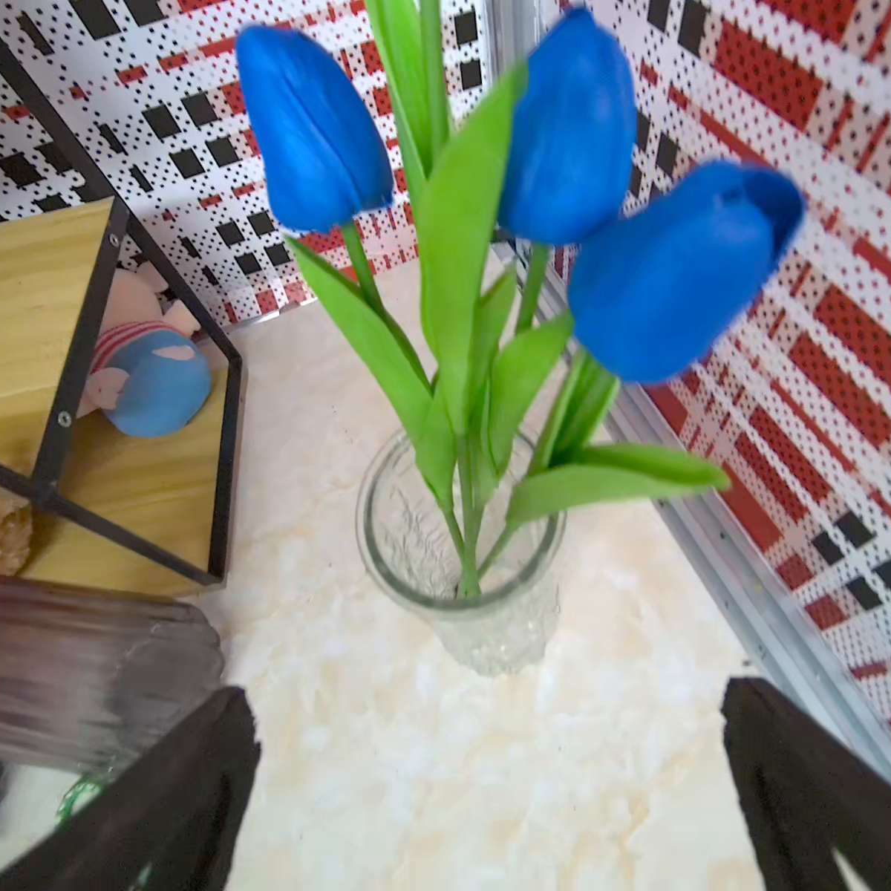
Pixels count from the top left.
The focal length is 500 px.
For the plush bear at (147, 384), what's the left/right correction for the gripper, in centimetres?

27.0 cm to the left or so.

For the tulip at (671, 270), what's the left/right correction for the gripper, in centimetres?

3.3 cm to the right or so.

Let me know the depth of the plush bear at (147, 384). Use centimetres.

Depth: 39.2 cm.

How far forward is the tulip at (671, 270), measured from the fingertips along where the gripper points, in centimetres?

Around 3.2 cm to go.

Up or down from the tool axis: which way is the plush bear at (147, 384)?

The gripper should go down.

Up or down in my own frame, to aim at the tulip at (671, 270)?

Up, toward the tulip at (671, 270).

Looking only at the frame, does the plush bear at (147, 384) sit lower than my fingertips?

No.

